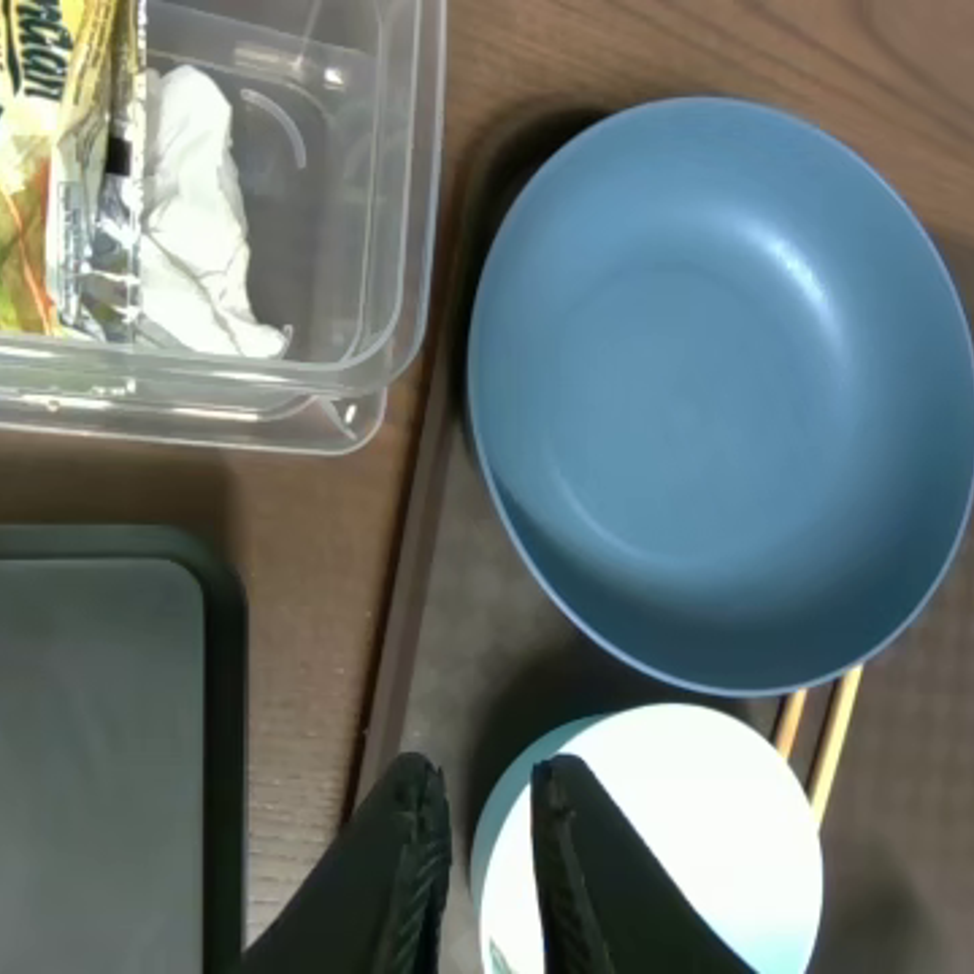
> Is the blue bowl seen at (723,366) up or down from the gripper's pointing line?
down
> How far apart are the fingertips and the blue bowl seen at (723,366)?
280 mm
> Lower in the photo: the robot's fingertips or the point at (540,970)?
the point at (540,970)
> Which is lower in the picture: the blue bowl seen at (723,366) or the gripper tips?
the gripper tips
